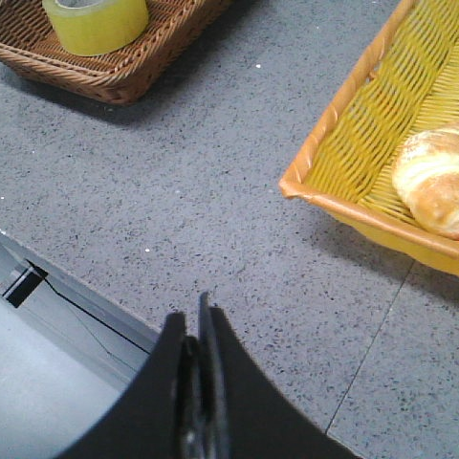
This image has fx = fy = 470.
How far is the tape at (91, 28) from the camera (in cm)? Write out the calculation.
Real span ≈ 10.1 cm
Opposite edges: (54, 28), (144, 28)
Span in the image = 144 − 54 = 90 px
Distance from the camera = focal length × real span ÷ span in the image = 470 × 10.1 ÷ 90 = 52.7 cm
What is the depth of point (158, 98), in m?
0.493
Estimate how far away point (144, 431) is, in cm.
6.7
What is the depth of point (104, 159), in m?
0.454
